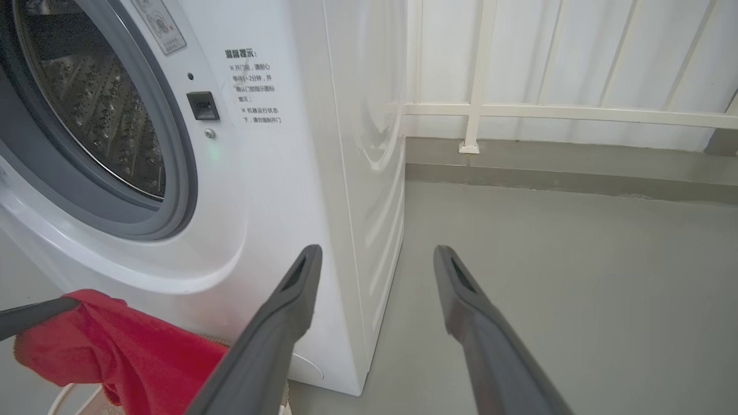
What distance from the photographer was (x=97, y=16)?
192mm

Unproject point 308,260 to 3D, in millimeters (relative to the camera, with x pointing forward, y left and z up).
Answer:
(88, 17, -17)

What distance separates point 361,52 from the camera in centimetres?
25.7

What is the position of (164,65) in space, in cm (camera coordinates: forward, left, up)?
(20.4, 14.7, 10.4)

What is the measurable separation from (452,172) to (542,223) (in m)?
0.299

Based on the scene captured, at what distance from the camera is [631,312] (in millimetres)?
519

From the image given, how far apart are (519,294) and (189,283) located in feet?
1.948

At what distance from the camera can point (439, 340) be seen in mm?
510

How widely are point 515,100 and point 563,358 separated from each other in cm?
76.4

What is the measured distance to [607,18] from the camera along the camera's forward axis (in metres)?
0.740

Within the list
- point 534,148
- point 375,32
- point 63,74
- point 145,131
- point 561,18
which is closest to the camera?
point 375,32

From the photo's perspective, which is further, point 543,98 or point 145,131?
point 543,98

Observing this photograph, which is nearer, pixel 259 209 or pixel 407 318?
pixel 259 209

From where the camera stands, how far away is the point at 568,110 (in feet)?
2.702

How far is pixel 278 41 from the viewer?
0.517 ft

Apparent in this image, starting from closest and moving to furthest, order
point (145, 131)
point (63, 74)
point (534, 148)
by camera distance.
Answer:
point (63, 74) < point (145, 131) < point (534, 148)

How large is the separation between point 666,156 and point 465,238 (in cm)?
78.2

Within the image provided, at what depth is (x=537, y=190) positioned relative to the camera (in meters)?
0.880

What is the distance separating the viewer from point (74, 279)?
0.447 meters

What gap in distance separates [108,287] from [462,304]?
547 millimetres

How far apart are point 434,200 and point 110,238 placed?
2.439 ft

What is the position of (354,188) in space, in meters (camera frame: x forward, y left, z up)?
(0.283, 0.010, 0.017)

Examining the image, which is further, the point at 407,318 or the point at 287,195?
the point at 407,318
